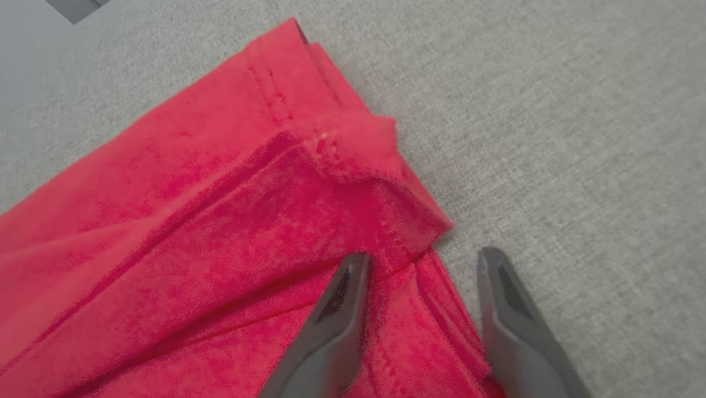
viewer distance to the spot at x=268, y=166 ... 9.5 cm
camera depth of the spot at x=646, y=97 ... 9.5 cm
distance from the spot at x=164, y=12 to the spot at x=268, y=166 ... 16.2 cm
the spot at x=248, y=69 z distance from camera ... 13.0 cm
depth excess of the spot at x=14, y=135 over the spot at x=279, y=187 ... 11.3 cm
